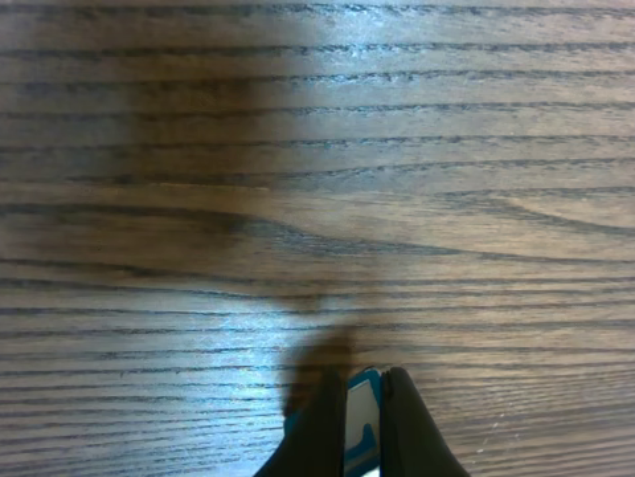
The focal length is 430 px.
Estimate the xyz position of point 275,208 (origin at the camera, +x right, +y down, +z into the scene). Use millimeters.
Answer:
(-9, -7, 99)

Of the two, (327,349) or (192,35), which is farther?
(327,349)

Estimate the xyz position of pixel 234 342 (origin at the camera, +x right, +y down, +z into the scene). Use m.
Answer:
(-0.020, 0.026, 0.110)

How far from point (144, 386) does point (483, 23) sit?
0.384 ft

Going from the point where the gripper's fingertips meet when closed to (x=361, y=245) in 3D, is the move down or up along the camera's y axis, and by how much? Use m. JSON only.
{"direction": "up", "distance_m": 0.032}

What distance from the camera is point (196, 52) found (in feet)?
0.282

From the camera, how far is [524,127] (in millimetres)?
101

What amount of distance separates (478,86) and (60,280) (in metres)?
0.102

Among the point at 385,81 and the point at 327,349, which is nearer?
the point at 385,81

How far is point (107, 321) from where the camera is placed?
0.338ft

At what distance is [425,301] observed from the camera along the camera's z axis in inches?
4.48

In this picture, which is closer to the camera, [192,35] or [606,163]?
[192,35]

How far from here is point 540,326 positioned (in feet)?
0.404

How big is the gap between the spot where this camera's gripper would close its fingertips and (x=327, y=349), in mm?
21

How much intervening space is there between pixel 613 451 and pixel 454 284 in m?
0.106

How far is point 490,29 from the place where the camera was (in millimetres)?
92

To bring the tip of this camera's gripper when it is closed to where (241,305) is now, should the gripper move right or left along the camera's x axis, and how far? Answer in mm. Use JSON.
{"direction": "left", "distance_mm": 26}

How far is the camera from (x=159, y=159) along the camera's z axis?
9.2 centimetres

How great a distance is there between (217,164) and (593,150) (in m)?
0.094

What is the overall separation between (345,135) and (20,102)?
0.063 metres

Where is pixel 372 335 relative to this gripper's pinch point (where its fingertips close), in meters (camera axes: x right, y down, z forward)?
(0.007, -0.008, 0.020)

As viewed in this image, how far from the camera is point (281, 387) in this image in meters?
0.117

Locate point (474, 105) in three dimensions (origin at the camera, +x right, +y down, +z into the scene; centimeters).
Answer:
(3.7, -3.1, 9.7)

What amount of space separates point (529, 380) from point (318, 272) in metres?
0.080

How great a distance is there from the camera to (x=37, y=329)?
0.102 m
